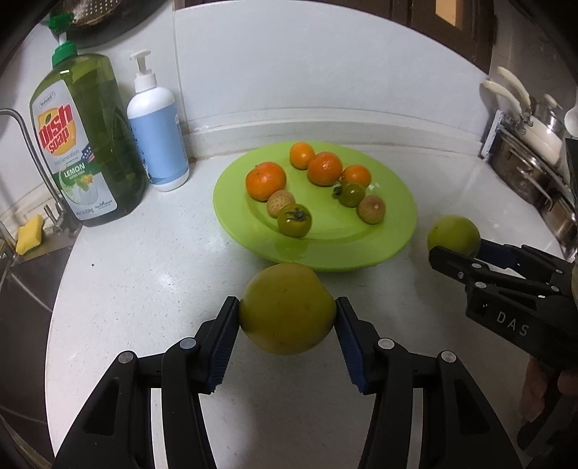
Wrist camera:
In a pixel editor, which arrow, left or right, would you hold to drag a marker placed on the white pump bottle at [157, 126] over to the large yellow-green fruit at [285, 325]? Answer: Right
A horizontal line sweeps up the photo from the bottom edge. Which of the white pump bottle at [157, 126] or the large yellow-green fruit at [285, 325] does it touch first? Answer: The large yellow-green fruit
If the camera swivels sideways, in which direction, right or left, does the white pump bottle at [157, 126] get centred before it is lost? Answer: Left
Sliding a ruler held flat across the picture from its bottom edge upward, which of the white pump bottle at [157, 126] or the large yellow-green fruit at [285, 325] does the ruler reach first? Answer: The large yellow-green fruit
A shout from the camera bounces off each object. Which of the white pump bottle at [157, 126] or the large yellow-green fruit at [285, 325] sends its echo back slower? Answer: The white pump bottle
